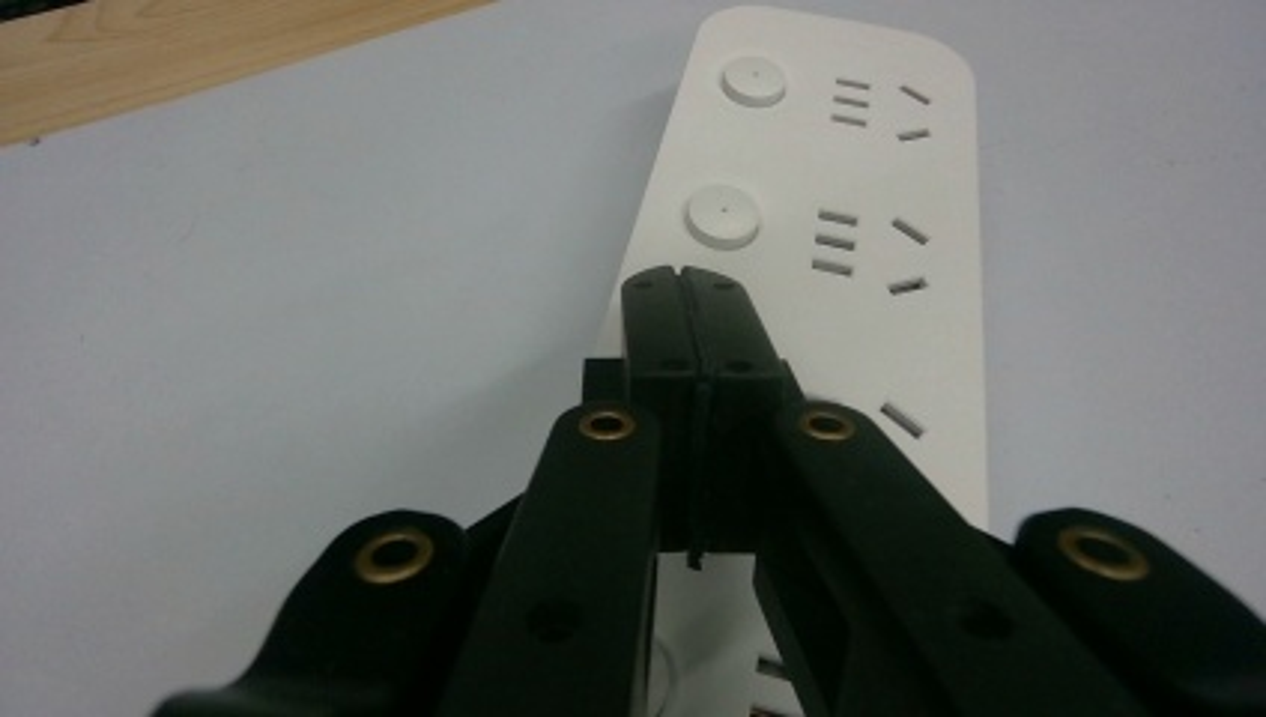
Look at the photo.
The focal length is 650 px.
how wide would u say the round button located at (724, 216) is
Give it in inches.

0.5

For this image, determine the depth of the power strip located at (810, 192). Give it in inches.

5.2

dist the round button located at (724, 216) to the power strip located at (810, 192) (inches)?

0.8

